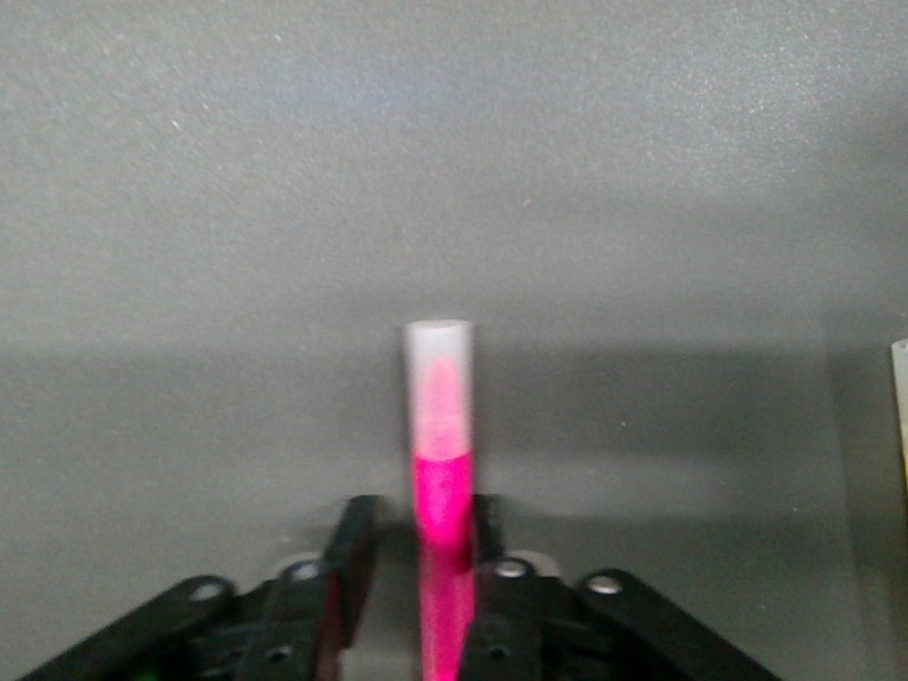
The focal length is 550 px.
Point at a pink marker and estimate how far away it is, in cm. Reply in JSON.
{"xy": [440, 369], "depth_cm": 13.6}
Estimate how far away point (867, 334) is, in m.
0.15
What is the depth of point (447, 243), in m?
0.14
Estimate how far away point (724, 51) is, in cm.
13.8
